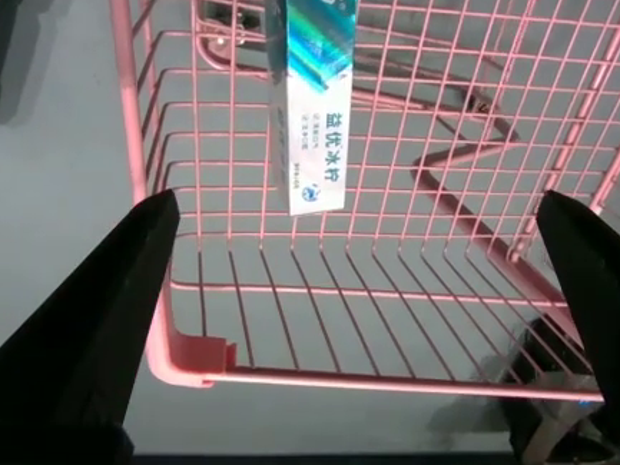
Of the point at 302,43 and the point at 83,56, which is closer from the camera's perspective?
the point at 302,43

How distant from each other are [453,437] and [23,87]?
72.72 inches

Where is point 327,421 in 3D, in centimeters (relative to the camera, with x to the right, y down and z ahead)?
(5.7, 70.1, 172.4)

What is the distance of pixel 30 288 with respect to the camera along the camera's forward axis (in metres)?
1.220

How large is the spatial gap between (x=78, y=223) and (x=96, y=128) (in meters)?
0.269

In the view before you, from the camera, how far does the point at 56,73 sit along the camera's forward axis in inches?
33.98

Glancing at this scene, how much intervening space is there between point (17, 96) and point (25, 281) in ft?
1.725

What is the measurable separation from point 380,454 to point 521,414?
590 millimetres

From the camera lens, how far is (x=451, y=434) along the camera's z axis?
184.8cm

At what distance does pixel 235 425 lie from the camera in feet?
5.653

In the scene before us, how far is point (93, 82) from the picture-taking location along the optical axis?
87.5 cm

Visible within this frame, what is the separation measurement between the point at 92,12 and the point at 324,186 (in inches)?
28.19

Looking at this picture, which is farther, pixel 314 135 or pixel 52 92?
pixel 52 92

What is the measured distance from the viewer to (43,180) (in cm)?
101.0

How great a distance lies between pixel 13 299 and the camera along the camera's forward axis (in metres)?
1.243

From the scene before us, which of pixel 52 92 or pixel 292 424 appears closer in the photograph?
pixel 52 92

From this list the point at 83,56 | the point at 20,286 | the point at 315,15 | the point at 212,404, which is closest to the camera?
the point at 315,15

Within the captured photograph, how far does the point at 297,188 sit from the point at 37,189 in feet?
3.060

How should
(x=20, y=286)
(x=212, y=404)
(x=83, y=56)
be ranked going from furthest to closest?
(x=212, y=404)
(x=20, y=286)
(x=83, y=56)

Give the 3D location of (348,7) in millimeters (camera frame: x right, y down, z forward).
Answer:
(19, -117, 242)

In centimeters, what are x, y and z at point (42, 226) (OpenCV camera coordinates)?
(-62.6, -1.2, 108.6)

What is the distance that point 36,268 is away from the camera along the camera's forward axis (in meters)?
1.170

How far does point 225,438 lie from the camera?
5.854 ft
